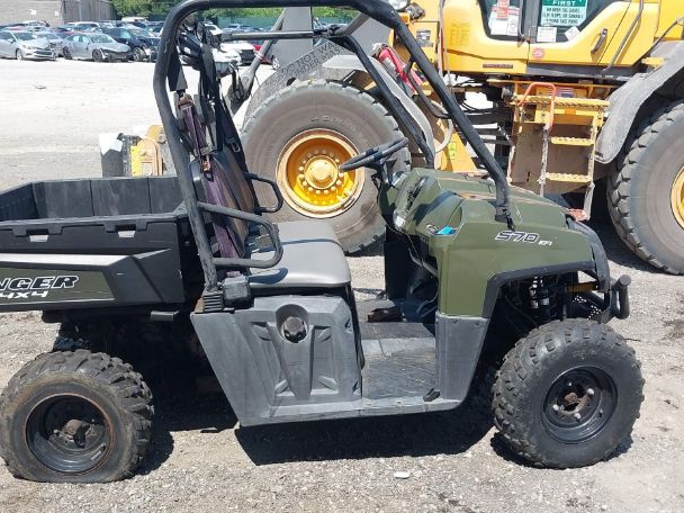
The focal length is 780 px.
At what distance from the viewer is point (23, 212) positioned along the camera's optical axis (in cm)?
436

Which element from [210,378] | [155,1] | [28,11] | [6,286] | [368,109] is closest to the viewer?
[6,286]

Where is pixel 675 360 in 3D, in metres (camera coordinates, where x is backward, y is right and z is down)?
(-5.12, 2.11, 0.66)

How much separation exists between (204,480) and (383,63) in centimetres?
428

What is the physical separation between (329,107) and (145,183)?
2.38m

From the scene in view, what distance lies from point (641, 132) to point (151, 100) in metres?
14.7

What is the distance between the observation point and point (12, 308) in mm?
3444

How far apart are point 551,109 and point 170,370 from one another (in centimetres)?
393

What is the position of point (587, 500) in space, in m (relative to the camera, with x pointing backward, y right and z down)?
(-3.61, 1.10, 1.09)

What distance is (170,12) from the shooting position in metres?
3.27

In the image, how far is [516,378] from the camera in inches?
143

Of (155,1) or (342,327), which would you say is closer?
(342,327)

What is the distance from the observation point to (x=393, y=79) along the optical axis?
649cm

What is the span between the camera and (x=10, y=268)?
337 centimetres

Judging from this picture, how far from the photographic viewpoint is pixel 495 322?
427 centimetres

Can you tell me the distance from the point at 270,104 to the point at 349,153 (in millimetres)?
801

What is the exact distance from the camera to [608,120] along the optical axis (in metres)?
6.55

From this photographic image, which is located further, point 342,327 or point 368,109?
point 368,109

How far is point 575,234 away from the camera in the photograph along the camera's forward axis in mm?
3701

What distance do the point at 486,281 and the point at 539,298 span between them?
0.54 meters

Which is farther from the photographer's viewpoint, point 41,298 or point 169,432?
point 169,432

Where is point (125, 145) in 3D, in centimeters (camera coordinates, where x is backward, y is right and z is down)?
(-785, -220, -113)

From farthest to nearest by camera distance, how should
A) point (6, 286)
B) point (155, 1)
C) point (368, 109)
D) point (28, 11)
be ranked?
1. point (155, 1)
2. point (28, 11)
3. point (368, 109)
4. point (6, 286)
